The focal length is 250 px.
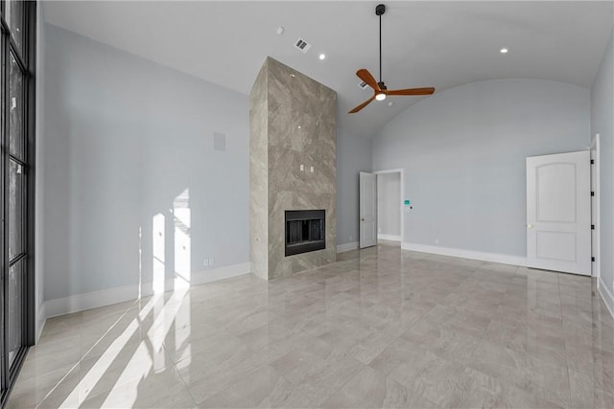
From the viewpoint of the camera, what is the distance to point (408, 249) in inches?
278

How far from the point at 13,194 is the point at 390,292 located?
4.37 metres

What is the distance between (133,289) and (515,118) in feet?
25.9

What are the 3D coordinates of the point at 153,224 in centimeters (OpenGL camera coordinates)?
(-229, -30, -378)

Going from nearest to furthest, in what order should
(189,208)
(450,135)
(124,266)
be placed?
(124,266), (189,208), (450,135)

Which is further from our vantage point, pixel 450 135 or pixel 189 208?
pixel 450 135

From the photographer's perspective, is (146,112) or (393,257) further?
(393,257)

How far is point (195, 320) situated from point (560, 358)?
3.55 metres

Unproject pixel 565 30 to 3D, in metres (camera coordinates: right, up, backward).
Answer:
(3.61, 2.44, -3.53)

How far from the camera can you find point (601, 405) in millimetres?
1648

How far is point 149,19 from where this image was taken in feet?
10.9

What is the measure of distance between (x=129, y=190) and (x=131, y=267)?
1103 millimetres

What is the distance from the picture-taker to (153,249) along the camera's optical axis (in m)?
3.78

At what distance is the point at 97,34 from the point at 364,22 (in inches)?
147

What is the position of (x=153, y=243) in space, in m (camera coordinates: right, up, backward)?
(-2.30, -0.59, -3.78)

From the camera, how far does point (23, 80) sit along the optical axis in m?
2.47

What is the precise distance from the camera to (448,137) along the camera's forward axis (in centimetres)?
646

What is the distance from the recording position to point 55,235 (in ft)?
10.0

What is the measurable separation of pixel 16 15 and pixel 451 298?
5708 millimetres

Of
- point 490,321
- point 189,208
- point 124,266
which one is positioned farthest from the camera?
point 189,208

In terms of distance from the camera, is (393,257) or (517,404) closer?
(517,404)

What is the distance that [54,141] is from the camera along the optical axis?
3.08 meters

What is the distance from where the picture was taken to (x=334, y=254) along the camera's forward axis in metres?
5.71
